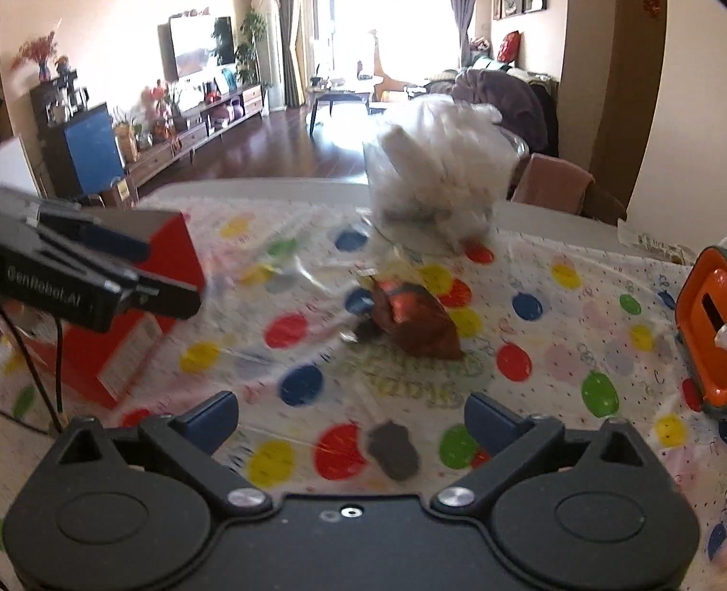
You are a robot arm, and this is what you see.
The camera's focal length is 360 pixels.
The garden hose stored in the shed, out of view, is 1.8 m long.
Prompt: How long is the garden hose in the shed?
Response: The garden hose is 1.8 m long.

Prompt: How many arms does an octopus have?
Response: An octopus has eight arms.

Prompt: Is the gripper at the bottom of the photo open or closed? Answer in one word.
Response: Open

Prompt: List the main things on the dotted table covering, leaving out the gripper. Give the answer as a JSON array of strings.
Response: ["red box", "shiny reddish-brown packet", "clear plastic bag", "orange object"]

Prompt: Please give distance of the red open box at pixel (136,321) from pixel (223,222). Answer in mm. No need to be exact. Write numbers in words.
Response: two hundred seventy-seven millimetres

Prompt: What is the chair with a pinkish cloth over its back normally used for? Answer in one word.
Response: Sitting

